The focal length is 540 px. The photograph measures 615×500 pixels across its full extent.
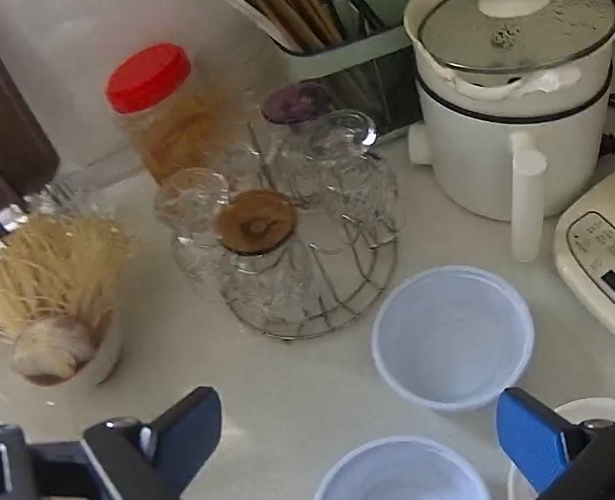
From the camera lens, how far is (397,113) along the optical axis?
0.558 metres

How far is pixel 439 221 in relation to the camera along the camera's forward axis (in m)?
0.505

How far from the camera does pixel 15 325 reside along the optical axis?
1.509 ft

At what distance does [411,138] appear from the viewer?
0.515 metres

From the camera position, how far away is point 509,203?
45.1 centimetres

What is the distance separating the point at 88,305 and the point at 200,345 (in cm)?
11.0

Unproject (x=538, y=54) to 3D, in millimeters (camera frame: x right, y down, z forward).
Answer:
(158, -137, 338)

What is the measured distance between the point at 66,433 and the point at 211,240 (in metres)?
0.247

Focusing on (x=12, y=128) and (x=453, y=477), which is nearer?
(x=453, y=477)

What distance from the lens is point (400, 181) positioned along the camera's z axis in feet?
1.797

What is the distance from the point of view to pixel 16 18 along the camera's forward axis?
0.480m

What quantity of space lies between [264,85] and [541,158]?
0.905ft

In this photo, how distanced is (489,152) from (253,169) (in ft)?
0.617

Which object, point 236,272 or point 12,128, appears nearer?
point 236,272

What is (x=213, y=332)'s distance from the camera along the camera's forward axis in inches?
19.70

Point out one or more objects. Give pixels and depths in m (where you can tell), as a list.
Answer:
- glass-cup rack (293,245)
- white ceramic bowl (610,417)
- white cooker (506,105): 0.371 m

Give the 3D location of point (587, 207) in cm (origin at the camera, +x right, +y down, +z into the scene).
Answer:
(24.0, -3.8, 42.8)

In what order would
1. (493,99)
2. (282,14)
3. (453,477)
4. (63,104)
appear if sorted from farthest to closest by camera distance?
1. (63,104)
2. (282,14)
3. (493,99)
4. (453,477)
